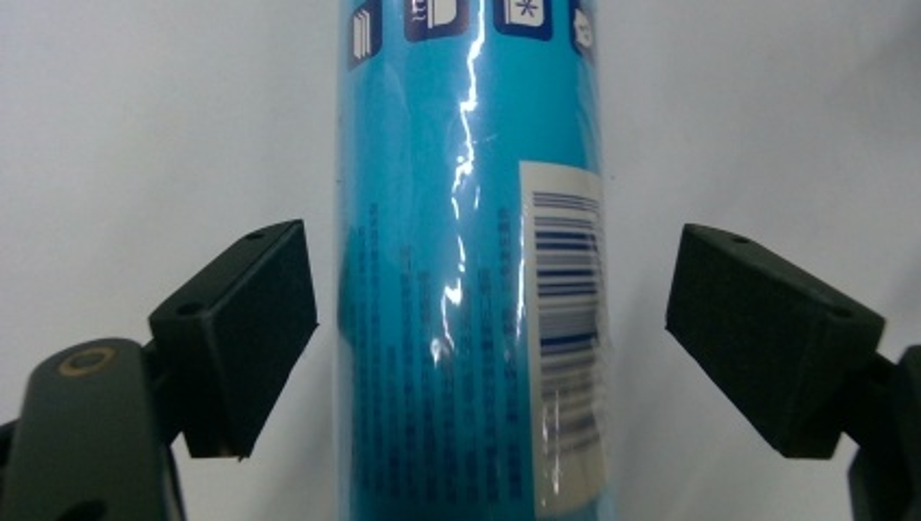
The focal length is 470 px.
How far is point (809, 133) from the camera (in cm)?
14.3
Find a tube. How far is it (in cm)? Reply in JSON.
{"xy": [468, 270], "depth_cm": 8.1}
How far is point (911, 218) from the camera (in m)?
0.142
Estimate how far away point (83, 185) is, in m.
0.134
